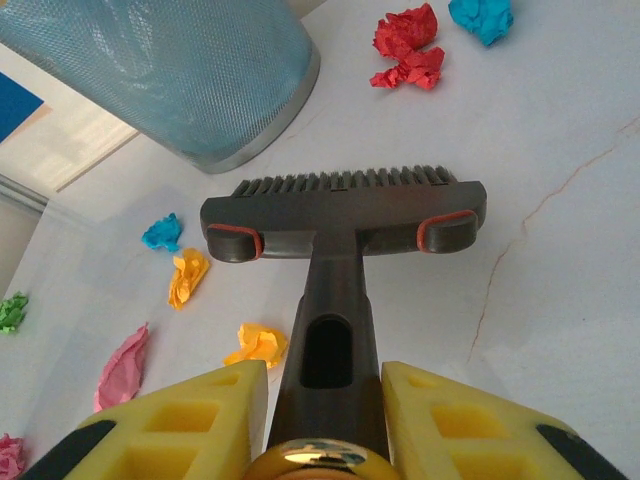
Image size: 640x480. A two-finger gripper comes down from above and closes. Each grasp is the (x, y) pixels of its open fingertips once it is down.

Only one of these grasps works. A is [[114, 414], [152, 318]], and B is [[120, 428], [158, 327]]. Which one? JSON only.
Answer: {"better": "A", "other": "slips"}

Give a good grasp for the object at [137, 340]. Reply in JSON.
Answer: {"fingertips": [[118, 414], [149, 318]]}

